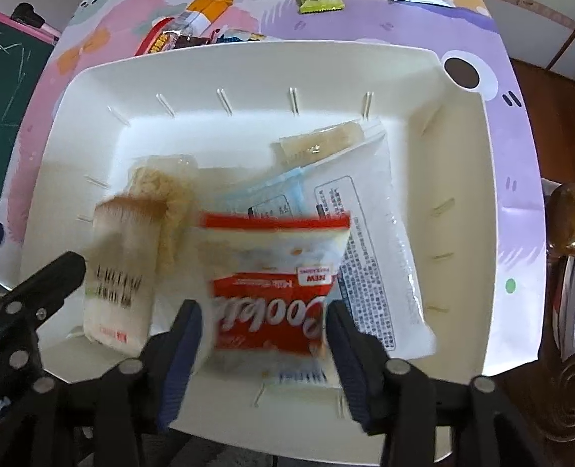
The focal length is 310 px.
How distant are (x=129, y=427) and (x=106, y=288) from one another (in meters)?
0.192

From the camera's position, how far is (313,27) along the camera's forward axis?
0.881 feet

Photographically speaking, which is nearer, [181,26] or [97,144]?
[97,144]

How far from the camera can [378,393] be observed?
0.236ft

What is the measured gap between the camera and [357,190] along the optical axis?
173mm

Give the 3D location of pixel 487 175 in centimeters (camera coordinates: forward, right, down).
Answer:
(14.3, 11.3, -3.1)

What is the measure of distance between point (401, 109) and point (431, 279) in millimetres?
133

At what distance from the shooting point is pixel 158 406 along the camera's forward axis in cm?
6.4

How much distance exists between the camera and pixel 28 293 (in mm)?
88

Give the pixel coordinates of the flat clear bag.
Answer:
(368, 234)

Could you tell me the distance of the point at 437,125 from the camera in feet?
0.685

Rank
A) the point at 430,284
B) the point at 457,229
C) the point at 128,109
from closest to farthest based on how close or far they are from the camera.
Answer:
the point at 457,229, the point at 430,284, the point at 128,109

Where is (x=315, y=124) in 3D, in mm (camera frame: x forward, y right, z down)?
(246, 25, -91)

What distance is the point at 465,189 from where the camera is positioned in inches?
6.81

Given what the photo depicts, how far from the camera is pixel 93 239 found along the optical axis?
0.209 m

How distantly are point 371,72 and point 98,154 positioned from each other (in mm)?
247

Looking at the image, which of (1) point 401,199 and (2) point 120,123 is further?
(2) point 120,123

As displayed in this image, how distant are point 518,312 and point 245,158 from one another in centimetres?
27.2
